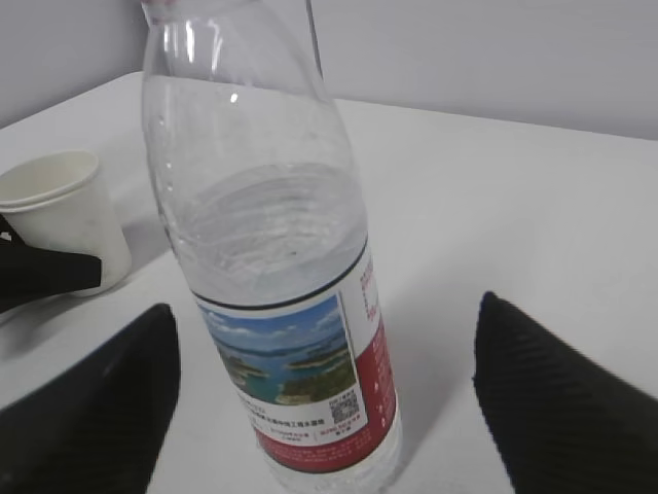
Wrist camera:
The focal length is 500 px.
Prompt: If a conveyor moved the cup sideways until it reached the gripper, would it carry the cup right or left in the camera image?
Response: right

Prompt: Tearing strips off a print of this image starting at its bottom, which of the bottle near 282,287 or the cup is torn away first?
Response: the bottle

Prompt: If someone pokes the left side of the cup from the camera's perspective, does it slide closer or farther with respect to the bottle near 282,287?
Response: closer

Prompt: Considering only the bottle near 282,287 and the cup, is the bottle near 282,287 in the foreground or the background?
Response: the foreground

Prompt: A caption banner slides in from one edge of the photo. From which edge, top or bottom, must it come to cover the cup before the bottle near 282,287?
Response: top

